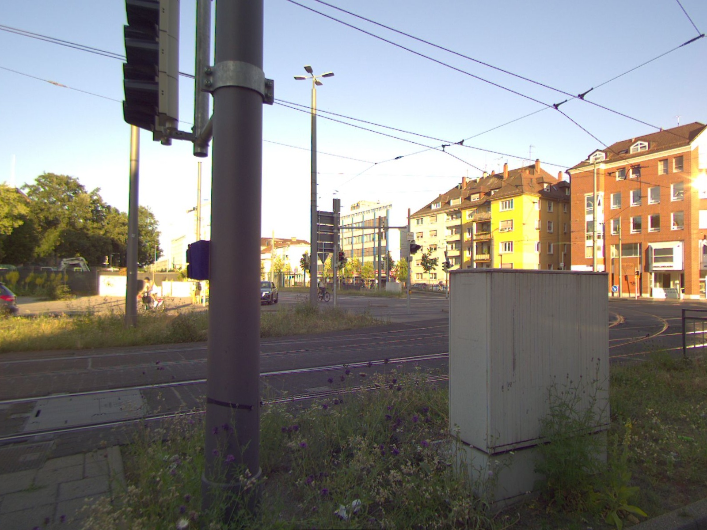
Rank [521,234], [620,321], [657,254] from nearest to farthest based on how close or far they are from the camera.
[620,321]
[657,254]
[521,234]

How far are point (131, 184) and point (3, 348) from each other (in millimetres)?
4890

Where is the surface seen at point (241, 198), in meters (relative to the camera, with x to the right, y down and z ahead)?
(-0.57, -0.32, 2.17)

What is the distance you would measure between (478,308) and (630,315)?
18.9 meters

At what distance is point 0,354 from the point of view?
7.72 m

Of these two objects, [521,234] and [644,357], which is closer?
[644,357]

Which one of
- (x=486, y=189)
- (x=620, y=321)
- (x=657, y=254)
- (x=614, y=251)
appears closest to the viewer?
(x=620, y=321)

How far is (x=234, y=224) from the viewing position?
2.14 metres

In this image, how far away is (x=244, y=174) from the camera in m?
2.18

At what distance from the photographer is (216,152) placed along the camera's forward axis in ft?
6.86

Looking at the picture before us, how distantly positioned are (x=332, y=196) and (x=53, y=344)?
2319 cm

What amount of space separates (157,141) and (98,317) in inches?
401

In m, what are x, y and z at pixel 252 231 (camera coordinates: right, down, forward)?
(-0.53, -0.17, 2.25)

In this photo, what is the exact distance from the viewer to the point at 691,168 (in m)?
50.5

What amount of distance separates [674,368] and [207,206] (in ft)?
25.1

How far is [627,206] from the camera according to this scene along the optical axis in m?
55.8

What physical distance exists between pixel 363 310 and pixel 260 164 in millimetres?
14543

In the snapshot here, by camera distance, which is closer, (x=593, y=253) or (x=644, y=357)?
(x=644, y=357)

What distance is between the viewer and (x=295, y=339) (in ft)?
32.8

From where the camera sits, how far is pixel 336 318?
14.8 metres

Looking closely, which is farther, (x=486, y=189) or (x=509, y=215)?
(x=486, y=189)

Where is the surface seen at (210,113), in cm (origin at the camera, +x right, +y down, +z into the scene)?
(-71, -72, 215)

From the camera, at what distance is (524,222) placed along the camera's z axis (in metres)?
67.8
